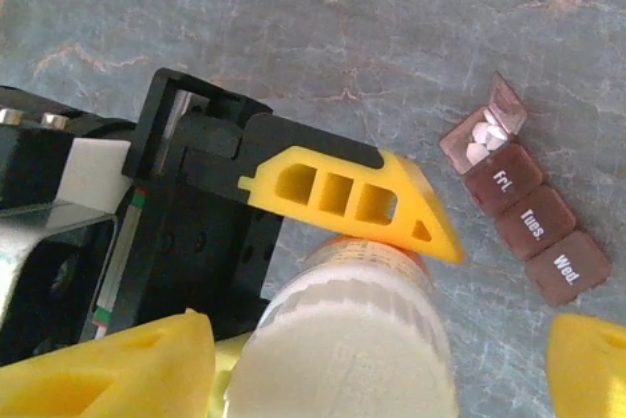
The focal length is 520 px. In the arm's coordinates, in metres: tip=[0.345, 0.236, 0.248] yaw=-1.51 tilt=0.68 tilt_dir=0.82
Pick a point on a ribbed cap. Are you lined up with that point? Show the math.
Ribbed cap: pixel (340, 374)
Where the gripper would land, going straight down: (380, 338)
Gap right in the picture ≈ -0.004 m
Gap up in the picture ≈ -0.005 m
Picture right, in the arm's axes = (cos(yaw), sin(yaw)) = (cos(-1.51), sin(-1.51)) = (0.061, -0.998)
Picture up, in the arm's axes = (-sin(yaw), cos(yaw)) = (0.998, 0.061)
Move = gap right × picture right + gap up × picture up = -0.004 × (0.061, -0.998) + (-0.005) × (0.998, 0.061) = (-0.005, 0.004) m
Target = tip + move = (0.345, 0.236) + (-0.005, 0.004) = (0.340, 0.240) m
Length of the move = √((-0.005)² + 0.004²) = 0.006 m
Lined up (within 0.02 m)? 0.006 < 0.02, so yes
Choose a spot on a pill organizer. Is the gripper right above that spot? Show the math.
Pill organizer: pixel (526, 205)
Where the gripper would land, going straight down: (380, 338)
Gap right in the picture ≈ -0.024 m, after correcting for the viewing angle (in raw pixels, the point is right of the landing spot)
Gap up in the picture ≈ 0.004 m
Picture right, in the arm's axes = (cos(yaw), sin(yaw)) = (cos(-1.51), sin(-1.51)) = (0.061, -0.998)
Picture up, in the arm's axes = (-sin(yaw), cos(yaw)) = (0.998, 0.061)
Move = gap right × picture right + gap up × picture up = -0.024 × (0.061, -0.998) + 0.004 × (0.998, 0.061) = (0.003, 0.024) m
Target = tip + move = (0.345, 0.236) + (0.003, 0.024) = (0.348, 0.260) m
Length of the move = √(0.003² + 0.024²) = 0.024 m
Lined up (within 0.02 m)? 0.024 ≥ 0.02, so no
